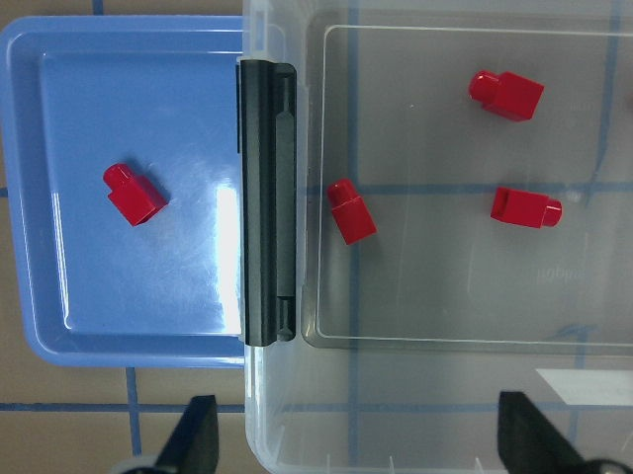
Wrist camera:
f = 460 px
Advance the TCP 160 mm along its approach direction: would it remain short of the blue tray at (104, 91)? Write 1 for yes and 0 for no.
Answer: 1
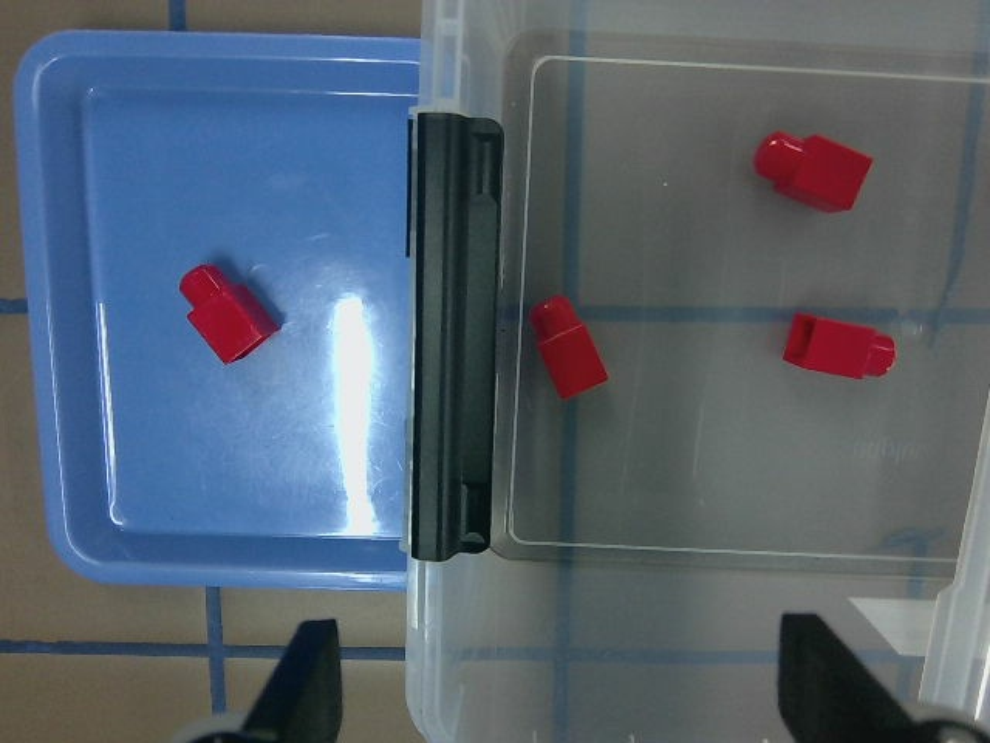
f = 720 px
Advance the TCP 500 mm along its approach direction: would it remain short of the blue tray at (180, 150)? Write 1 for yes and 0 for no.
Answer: 0
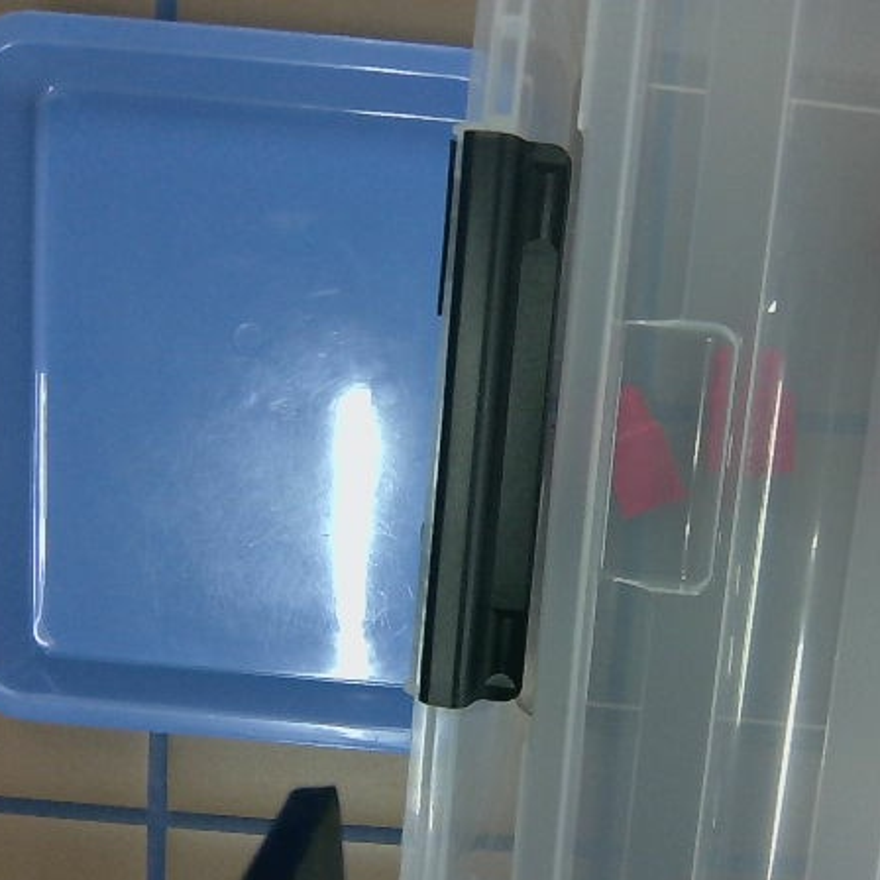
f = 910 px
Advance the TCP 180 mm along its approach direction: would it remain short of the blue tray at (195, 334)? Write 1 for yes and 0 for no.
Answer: 1
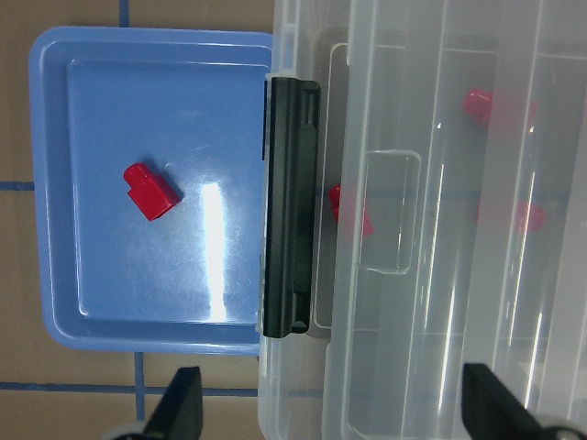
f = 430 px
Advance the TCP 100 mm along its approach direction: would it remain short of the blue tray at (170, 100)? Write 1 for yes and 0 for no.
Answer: 1
